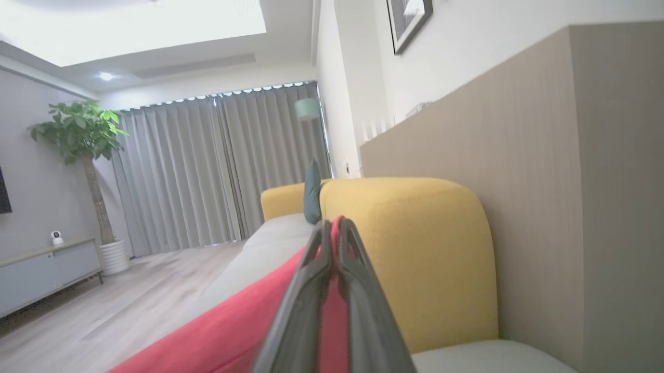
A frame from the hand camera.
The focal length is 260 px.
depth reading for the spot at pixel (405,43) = 4.5 feet
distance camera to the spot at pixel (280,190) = 9.6 feet
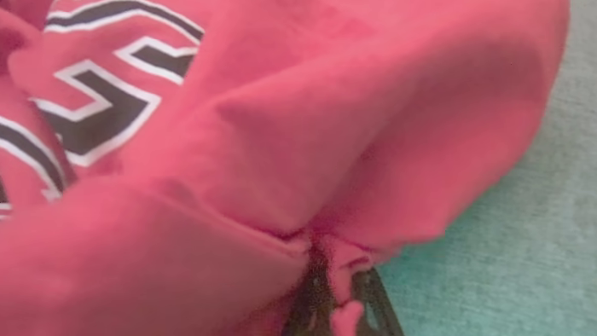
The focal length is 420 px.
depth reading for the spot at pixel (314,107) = 0.3 feet
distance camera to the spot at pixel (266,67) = 0.3 feet
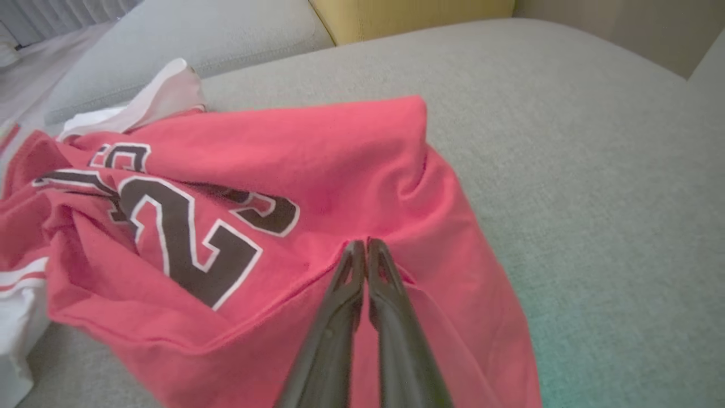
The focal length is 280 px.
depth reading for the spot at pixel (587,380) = 0.4 feet
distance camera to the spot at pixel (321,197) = 0.4 feet
